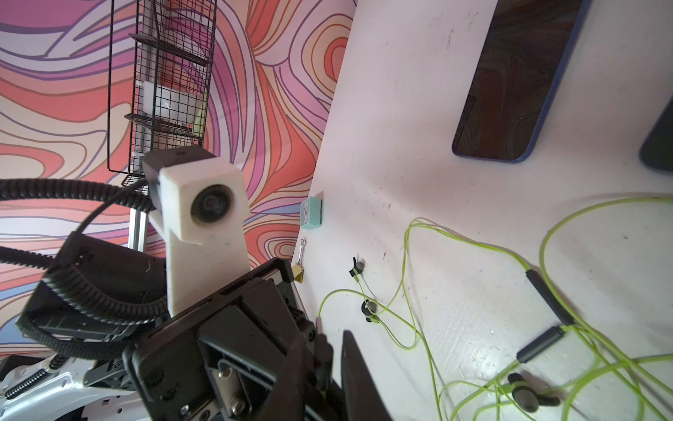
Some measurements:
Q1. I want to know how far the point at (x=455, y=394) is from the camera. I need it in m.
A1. It's about 0.220m away.

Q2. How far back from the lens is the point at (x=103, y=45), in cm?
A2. Depth: 43.3cm.

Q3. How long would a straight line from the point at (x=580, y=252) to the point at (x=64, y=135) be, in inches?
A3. I get 30.1in.

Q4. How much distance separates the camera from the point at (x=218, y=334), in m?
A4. Its depth is about 0.115m.

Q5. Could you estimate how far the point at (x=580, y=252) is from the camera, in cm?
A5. Looks like 16.1cm.

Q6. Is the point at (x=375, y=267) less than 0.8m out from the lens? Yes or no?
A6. Yes.

